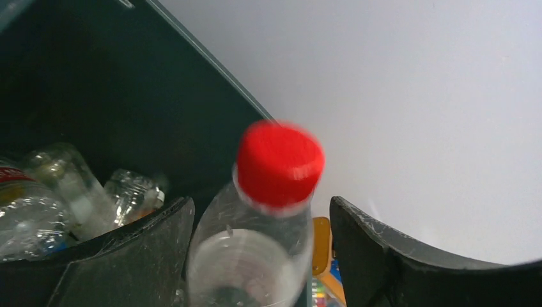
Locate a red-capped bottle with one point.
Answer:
(255,256)

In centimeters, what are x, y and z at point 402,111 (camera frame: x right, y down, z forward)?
(16.8, -5.9, 36.1)

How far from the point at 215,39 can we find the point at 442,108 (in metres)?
0.298

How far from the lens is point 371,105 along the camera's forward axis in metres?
0.361

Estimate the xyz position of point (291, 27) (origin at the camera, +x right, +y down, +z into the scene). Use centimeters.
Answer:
(1.9, -14.7, 31.2)

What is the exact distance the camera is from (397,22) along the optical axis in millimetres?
296

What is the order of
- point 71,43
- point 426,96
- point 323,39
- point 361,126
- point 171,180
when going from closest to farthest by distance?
1. point 71,43
2. point 323,39
3. point 426,96
4. point 361,126
5. point 171,180

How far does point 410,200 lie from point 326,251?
0.169m

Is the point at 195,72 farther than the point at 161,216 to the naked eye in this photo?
Yes

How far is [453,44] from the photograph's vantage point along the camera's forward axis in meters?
0.303

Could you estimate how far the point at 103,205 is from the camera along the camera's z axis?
0.368m

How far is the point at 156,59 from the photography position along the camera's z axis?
0.834 feet

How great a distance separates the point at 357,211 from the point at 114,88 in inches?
10.78

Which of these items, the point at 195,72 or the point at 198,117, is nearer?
the point at 195,72

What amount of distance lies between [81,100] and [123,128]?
52mm

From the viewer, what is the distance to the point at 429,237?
1.758 feet

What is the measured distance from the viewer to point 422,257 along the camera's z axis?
70 millimetres

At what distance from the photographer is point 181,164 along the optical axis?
15.30 inches
